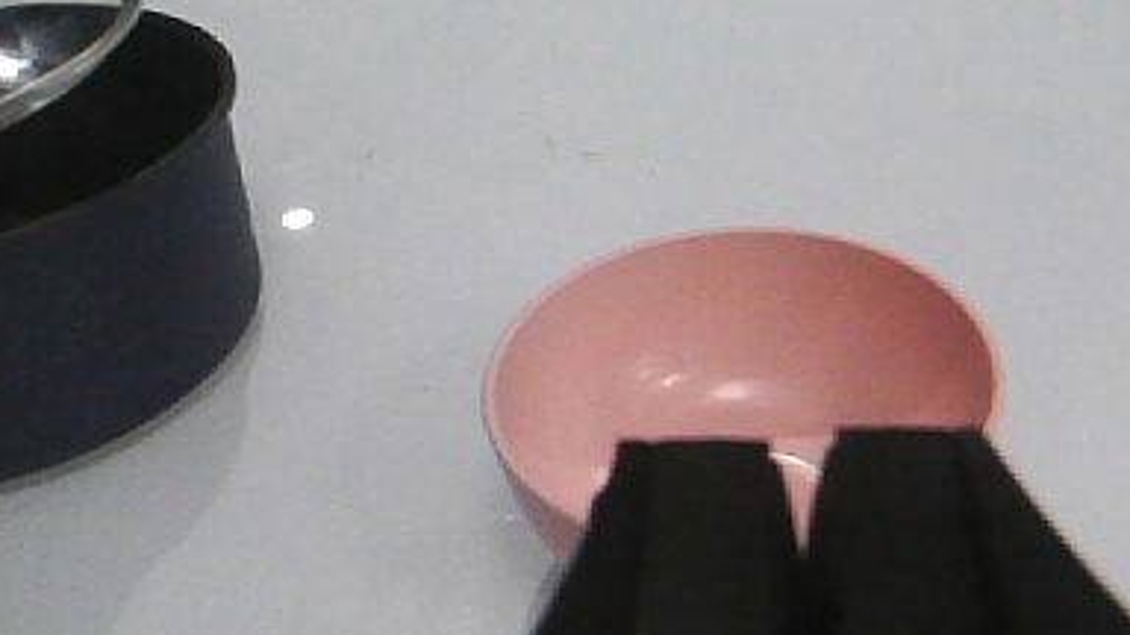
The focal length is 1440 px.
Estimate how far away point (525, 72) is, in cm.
66.5
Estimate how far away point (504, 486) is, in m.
0.427
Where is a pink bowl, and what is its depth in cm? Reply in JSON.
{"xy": [754, 336], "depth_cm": 43.4}
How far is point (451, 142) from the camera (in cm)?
60.6
